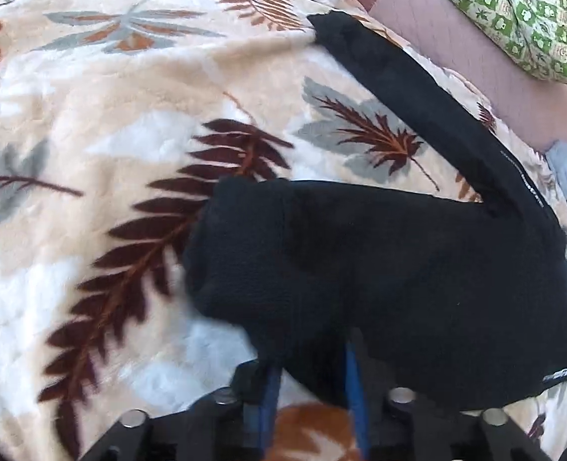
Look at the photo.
Input: In this picture, how far from the camera is the leaf-patterned plush blanket at <114, 118> in mm?
Output: 147
Input: In this picture, how far from the camera is the pink mattress at <465, 58> in mm?
Output: 480
Input: In this picture, how far from the camera is the point at <151, 244> in mm?
Output: 137
Input: In this picture, how far from the camera is the point at <162, 423> in mm?
Output: 67
Input: In this picture, how far from the camera is the point at <377, 114> in mm?
Output: 282
Input: In this picture, how far from the camera is the point at <343, 421> in mm?
Output: 137
Input: Distance of the point at <117, 451> from the lens in mm?
Output: 52
Input: Does the point at <351, 239> sit beyond the 300 millimeters mark from the camera?
Output: No
